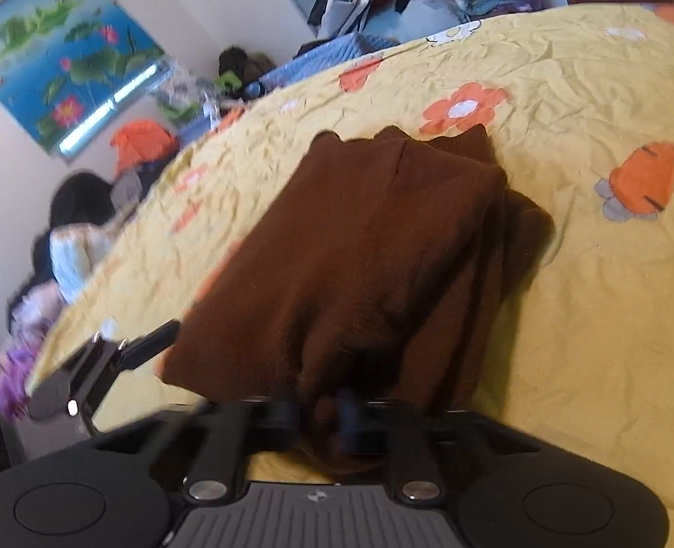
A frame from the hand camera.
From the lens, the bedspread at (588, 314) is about 6 in away.
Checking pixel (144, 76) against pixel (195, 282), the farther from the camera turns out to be pixel (144, 76).
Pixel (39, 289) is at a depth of 34 in.
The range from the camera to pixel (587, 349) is 5 in.
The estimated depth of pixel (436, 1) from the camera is 56 in.
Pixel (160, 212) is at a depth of 26 in.
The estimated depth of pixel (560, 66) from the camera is 11 in.
